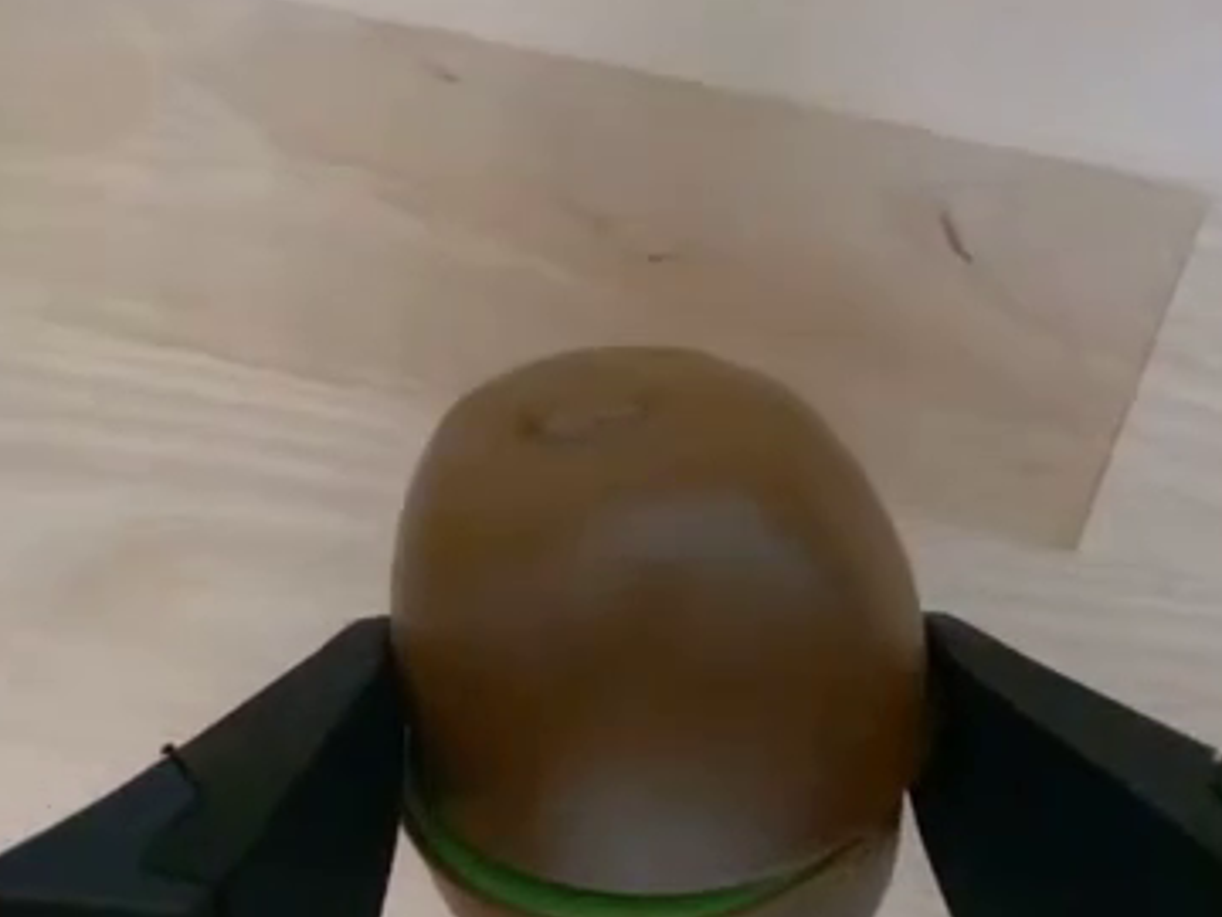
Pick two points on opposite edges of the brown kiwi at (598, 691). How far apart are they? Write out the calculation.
True size: about 4.2 cm
Edge pixels: (405, 691), (924, 691)
Apparent size = 924 - 405 = 519 px
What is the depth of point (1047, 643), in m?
0.151
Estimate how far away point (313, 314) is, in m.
0.148
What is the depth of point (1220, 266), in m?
0.131
